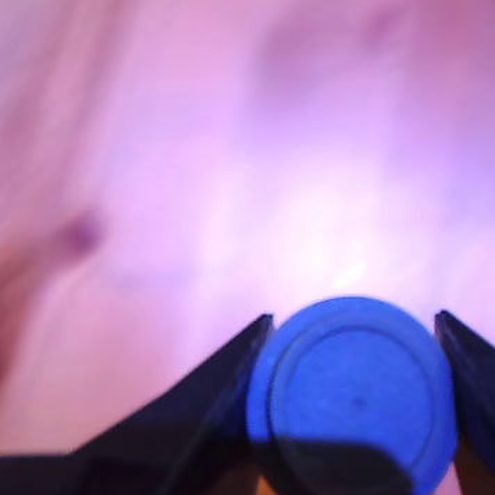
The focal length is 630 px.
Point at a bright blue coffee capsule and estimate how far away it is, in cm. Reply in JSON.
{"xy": [352, 406], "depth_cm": 9.4}
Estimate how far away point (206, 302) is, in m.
0.20
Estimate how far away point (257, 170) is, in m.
0.21
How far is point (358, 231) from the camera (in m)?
0.21
